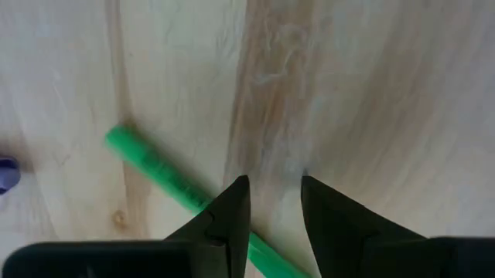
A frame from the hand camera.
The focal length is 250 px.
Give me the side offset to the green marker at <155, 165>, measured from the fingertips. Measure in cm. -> 5.1 cm to the left.
